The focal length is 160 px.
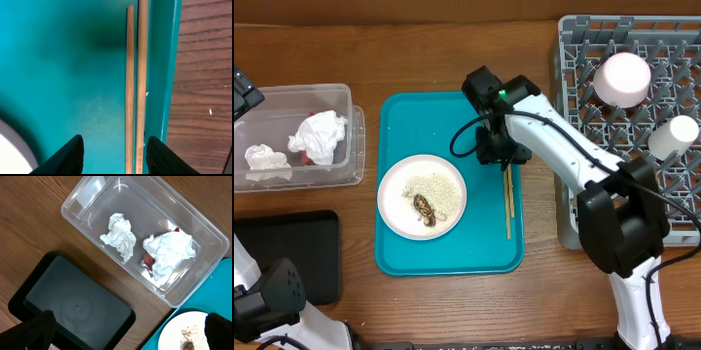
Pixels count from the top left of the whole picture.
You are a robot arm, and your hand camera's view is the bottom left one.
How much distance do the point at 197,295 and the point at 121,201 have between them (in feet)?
1.062

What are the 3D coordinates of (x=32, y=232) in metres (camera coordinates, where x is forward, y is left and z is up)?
(0.431, 0.216, 0.080)

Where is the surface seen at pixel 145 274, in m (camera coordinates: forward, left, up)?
(0.411, -0.079, -0.030)

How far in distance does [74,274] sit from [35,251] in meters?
0.118

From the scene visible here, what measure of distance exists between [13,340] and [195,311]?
436mm

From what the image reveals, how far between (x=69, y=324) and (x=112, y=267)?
18.8 cm

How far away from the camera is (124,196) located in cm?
41.1

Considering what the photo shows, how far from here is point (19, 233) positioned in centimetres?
43.3

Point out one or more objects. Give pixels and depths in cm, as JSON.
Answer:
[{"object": "red wrapper", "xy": [149, 261], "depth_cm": 37.4}, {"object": "black tray", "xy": [72, 304], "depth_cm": 42.6}]

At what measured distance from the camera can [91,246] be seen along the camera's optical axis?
0.422 metres

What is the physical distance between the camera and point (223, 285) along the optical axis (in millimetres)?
400

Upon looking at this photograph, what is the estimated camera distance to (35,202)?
429 millimetres

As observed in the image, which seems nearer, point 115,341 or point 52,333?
point 52,333

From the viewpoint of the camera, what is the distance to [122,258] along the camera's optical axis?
0.406 meters

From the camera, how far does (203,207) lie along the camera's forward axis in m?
0.402

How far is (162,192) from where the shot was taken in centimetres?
32.6

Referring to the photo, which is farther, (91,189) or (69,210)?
(91,189)

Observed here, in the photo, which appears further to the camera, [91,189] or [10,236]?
[10,236]
